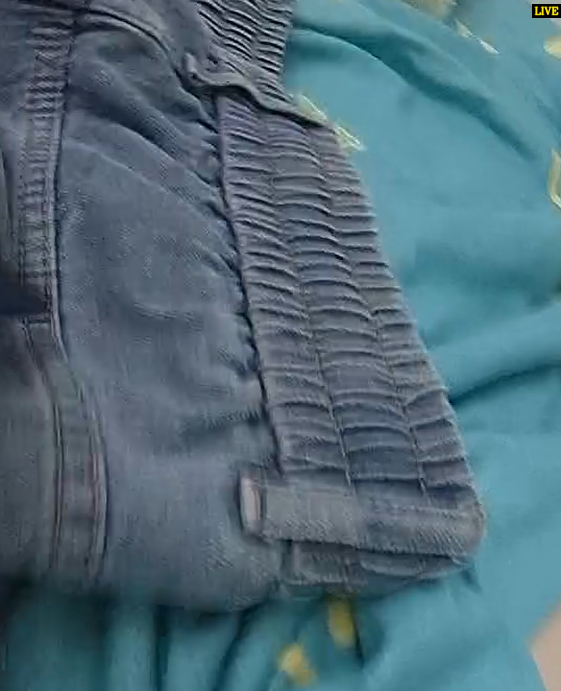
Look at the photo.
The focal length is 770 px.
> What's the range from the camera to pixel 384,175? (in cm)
34.1 centimetres
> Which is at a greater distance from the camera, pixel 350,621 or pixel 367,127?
pixel 367,127
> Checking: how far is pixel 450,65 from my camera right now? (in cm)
42.1 centimetres
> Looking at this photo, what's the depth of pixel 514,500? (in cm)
22.1 centimetres
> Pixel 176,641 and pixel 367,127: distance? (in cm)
27.3 centimetres
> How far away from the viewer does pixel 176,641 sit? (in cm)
15.1 centimetres
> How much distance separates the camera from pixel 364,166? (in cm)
33.9 centimetres
